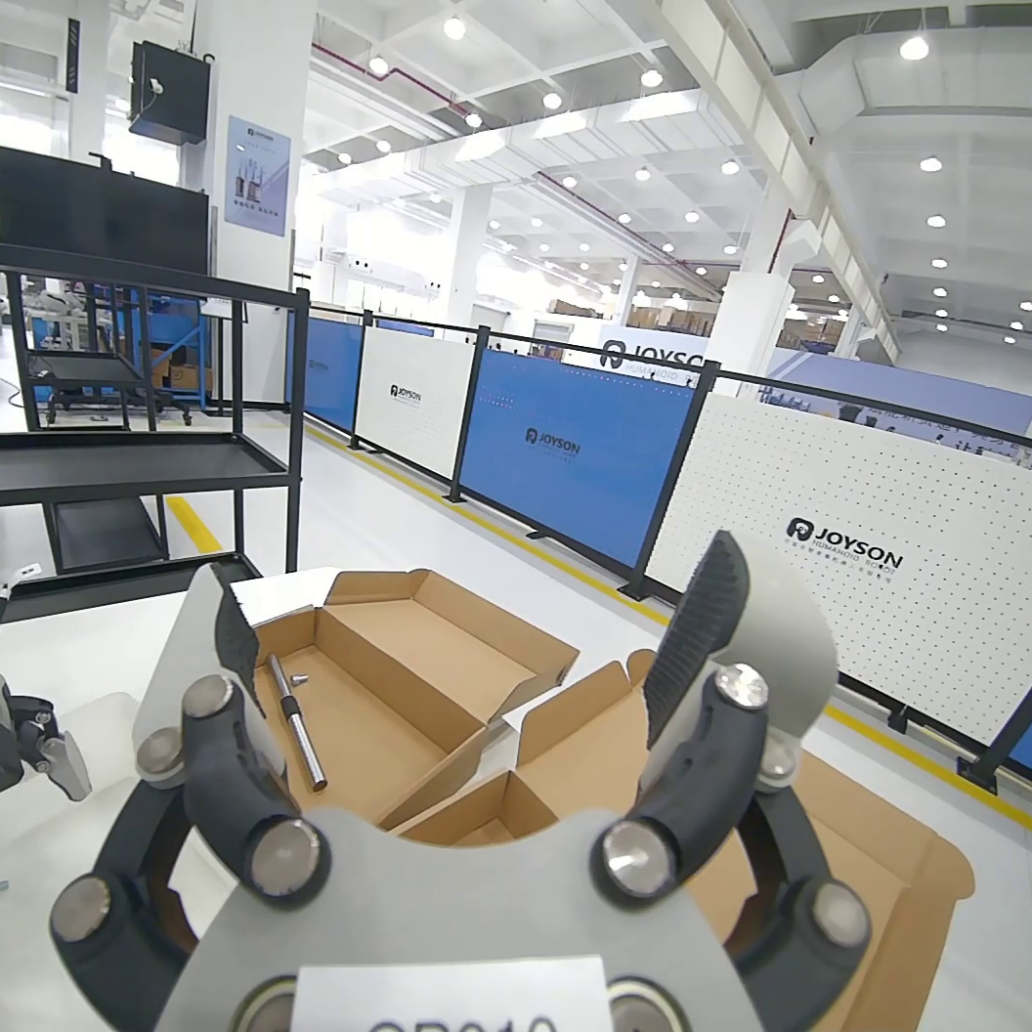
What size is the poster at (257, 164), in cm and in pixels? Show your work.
Actual span ~ 54.6 cm
Edge pixels: (254, 228), (260, 127)
Span in pixels = sqrt((260 - 254)**2 + (228 - 127)**2) = 101 px
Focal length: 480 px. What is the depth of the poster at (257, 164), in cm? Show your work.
Distance = focal length * actual span / span in pixels = 480 * 54.6 / 101 = 259.5 cm
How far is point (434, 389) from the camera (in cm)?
294.4
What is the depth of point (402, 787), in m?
0.495
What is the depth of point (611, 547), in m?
2.171
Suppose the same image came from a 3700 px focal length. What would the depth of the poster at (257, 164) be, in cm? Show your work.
Distance = focal length * actual span / span in pixels = 3700 * 54.6 / 101 = 2000.2 cm
